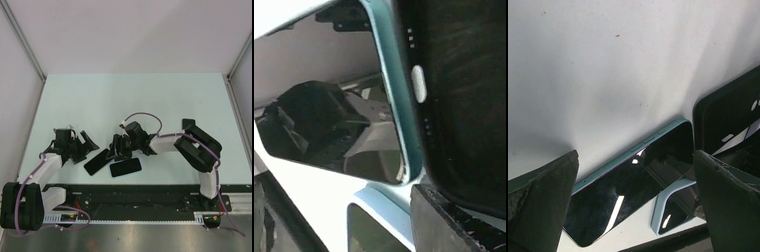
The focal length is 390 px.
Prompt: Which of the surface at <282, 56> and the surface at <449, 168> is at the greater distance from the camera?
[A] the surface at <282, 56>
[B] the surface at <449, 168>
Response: A

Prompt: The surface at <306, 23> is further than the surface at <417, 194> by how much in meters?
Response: 0.024 m

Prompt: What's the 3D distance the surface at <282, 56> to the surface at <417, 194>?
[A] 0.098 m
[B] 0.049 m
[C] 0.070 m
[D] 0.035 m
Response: A

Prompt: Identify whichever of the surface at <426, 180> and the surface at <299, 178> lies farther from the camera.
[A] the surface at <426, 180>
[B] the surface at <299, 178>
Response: B

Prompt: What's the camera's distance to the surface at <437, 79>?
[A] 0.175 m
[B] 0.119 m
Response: B

